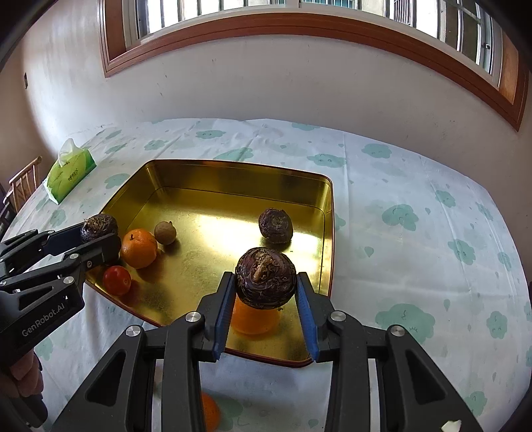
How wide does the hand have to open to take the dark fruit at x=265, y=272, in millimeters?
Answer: Somewhere near 34 mm.
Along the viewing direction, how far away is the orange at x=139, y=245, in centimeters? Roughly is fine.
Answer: 17 cm, roughly.
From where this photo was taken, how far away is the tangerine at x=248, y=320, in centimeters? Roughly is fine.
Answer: Maybe 13 cm.
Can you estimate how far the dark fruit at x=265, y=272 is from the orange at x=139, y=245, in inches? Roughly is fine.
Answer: Somewhere around 5 in.
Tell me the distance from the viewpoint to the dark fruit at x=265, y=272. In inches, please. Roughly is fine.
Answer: The camera is 4 in from the dark fruit at x=265, y=272.
